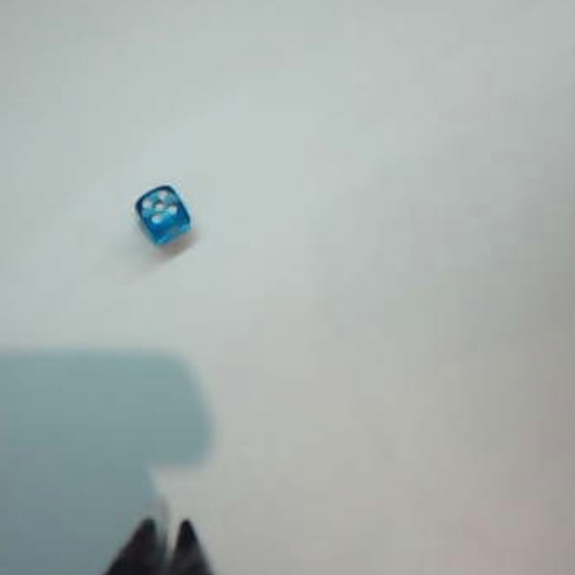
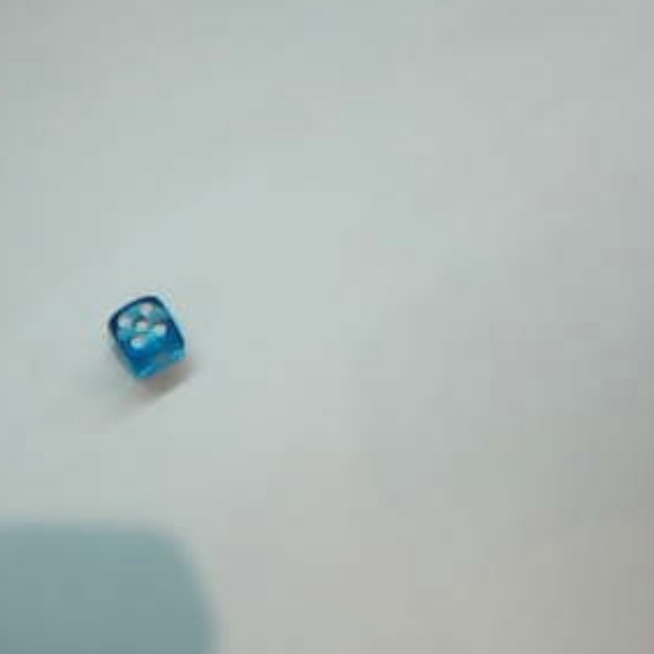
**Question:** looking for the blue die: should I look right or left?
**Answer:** Left.

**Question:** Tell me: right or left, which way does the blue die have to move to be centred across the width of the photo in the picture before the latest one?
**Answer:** Right.

